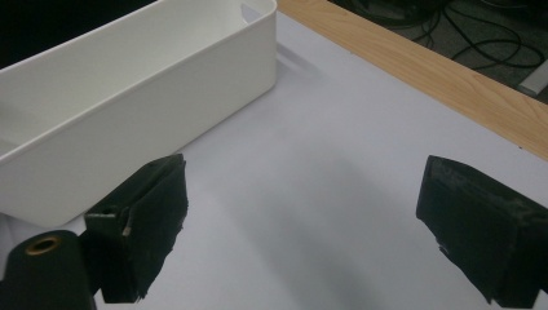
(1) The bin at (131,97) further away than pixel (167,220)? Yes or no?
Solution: yes
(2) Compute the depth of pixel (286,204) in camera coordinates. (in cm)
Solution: It's about 24.5 cm away.
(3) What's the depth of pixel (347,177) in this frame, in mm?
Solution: Close to 255 mm.
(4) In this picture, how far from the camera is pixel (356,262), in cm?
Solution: Pixel (356,262) sits about 21.4 cm away.
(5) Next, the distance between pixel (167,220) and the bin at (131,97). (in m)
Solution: They're about 0.161 m apart.
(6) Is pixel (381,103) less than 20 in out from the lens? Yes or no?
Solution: yes
